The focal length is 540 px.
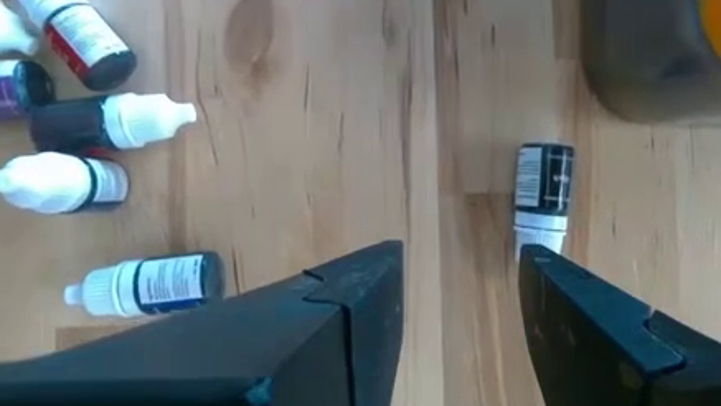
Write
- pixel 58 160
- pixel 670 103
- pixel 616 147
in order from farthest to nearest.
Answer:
pixel 616 147, pixel 58 160, pixel 670 103

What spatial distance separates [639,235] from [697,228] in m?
0.022

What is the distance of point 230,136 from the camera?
19.2 centimetres

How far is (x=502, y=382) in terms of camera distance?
0.189 meters

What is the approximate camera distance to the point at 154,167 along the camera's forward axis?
7.61 inches

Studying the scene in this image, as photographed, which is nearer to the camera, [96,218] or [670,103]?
[670,103]

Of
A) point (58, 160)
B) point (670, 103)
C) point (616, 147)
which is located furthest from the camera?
point (616, 147)

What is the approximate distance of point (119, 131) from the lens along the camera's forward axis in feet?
0.584

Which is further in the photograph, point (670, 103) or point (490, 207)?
point (490, 207)

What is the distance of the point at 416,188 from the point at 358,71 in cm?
4.6

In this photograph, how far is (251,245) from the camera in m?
0.192

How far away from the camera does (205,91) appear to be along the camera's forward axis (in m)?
0.192

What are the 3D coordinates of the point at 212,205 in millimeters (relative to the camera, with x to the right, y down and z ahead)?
(-51, 1, 193)

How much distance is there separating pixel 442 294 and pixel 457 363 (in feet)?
0.082

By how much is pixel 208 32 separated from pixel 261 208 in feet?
0.213

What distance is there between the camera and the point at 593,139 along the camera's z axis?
187mm

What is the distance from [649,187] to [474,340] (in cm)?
8.5

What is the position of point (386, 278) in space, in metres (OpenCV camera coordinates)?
(0.005, 0.012, 0.090)

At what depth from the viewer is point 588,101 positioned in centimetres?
18.7

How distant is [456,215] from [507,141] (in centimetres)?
3.2

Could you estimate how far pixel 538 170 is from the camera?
17.2cm

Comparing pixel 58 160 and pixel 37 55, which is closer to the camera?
pixel 58 160

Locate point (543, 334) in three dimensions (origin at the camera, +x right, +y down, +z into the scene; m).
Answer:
(0.031, 0.022, 0.088)
